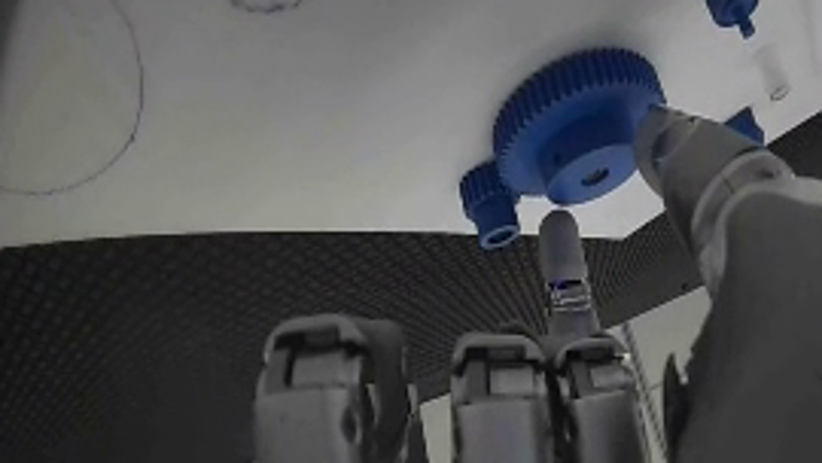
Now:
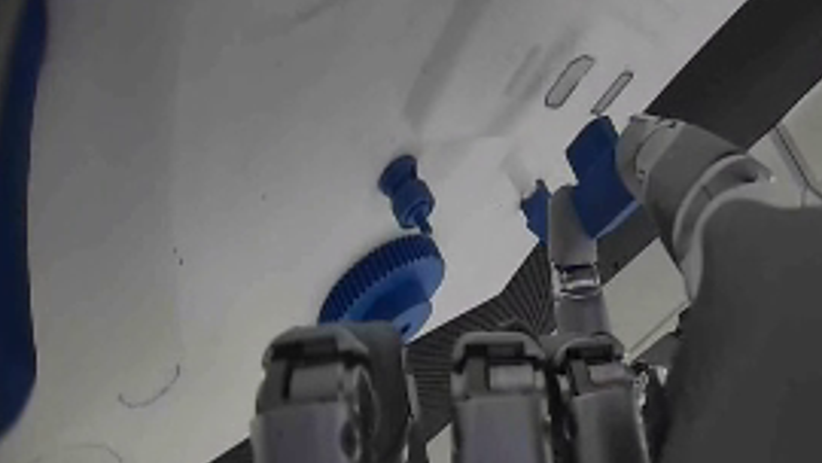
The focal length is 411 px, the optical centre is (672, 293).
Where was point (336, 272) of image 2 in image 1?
[585, 39]
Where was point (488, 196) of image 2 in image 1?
[726, 86]
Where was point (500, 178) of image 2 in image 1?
[749, 71]
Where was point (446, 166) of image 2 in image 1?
out of view
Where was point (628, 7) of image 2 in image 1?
out of view
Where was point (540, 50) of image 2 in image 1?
out of view
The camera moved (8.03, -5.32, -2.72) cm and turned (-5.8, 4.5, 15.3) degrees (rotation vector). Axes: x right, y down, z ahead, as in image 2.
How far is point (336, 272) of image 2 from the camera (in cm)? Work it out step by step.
In image 1: (585, 39)
Lens distortion: too large to triangulate
Estimated depth ≈ 12.8 cm
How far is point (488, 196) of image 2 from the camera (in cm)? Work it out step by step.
In image 1: (726, 86)
Lens distortion: too large to triangulate
Estimated depth ≈ 19.2 cm
